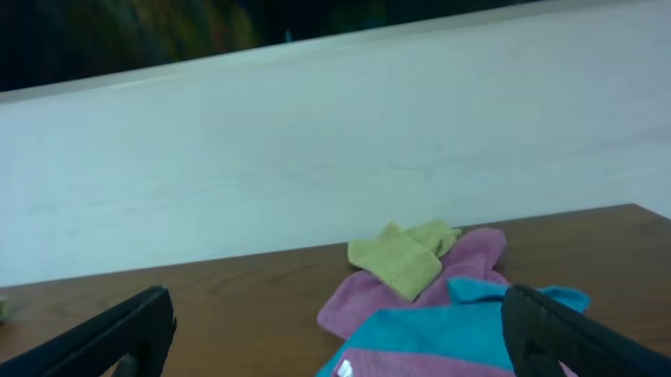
Which is farther from the tips of the gripper's fingers, the green cloth near [399, 256] or the purple cloth near [388, 361]? green cloth
Right or left? Which way must the blue cloth near [455, 331] be moved for it to appear horizontally centred in the photo? left
in the photo, does the blue cloth near [455, 331] have to go down or up to get to the green cloth near [399, 256]? up
Picture the gripper moving 0.4 m forward the way it points: would its fingertips end up past the blue cloth near [455, 331]? Yes
